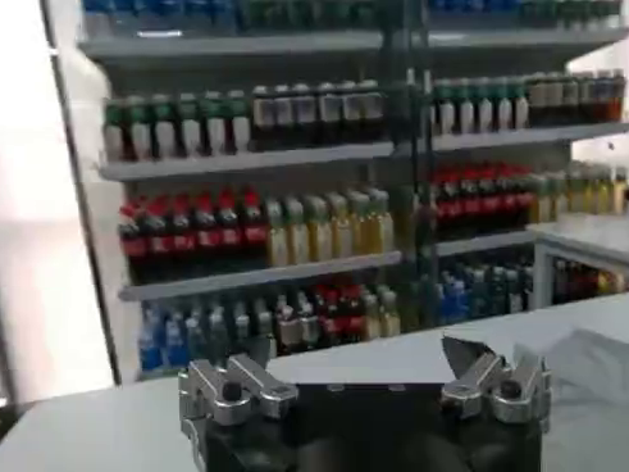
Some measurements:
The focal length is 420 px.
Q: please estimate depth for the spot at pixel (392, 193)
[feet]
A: 4.7 feet
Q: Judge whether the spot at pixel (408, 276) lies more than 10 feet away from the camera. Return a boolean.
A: false
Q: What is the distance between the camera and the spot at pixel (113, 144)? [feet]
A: 4.1 feet
